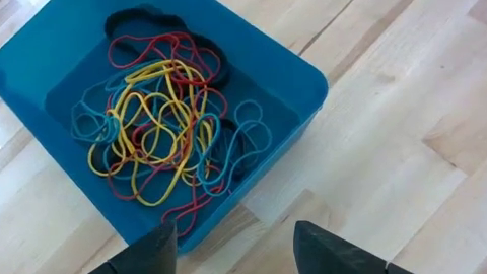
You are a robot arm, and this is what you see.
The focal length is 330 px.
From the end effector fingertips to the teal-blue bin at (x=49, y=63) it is 32 cm.
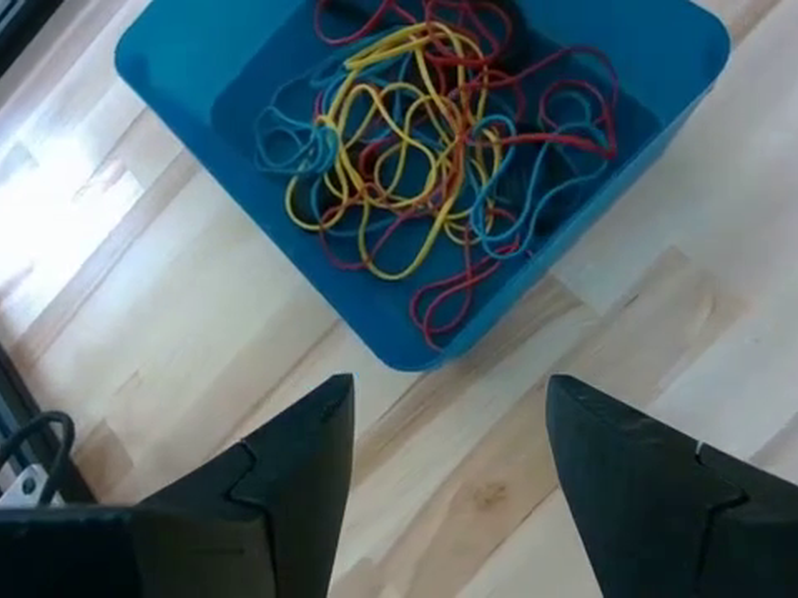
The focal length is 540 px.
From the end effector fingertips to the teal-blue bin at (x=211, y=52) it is 31 cm.
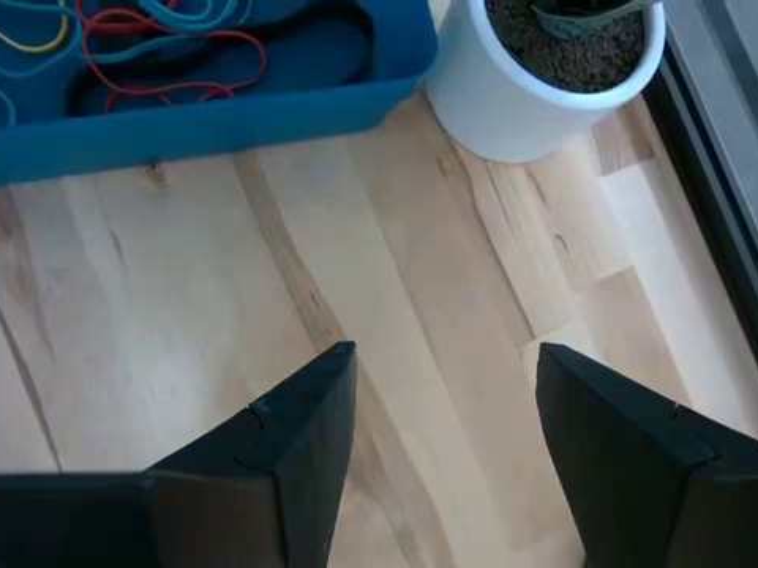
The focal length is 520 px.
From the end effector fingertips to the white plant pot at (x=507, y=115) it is 16 cm.
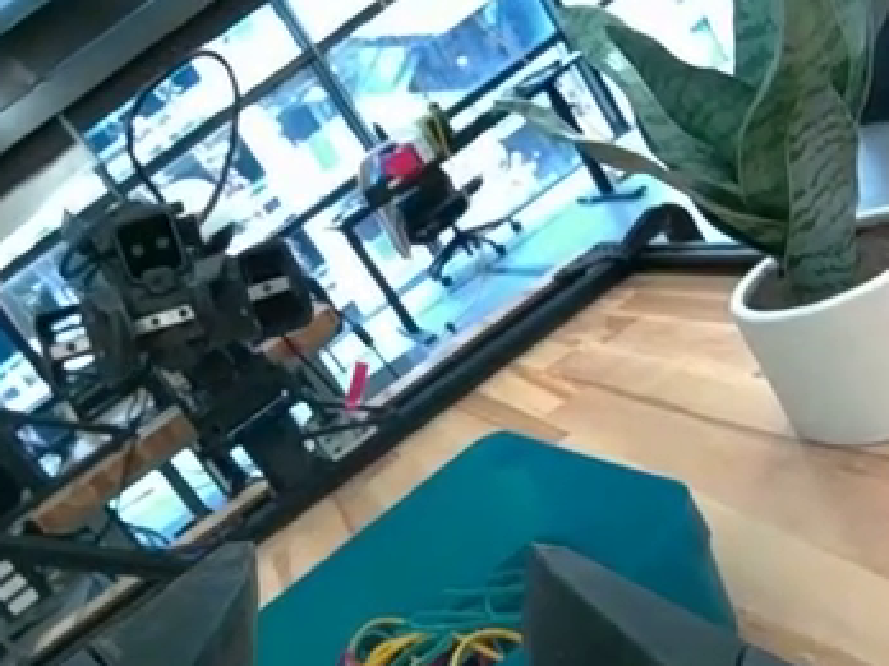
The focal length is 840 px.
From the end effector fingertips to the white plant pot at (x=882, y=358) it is 34 cm.
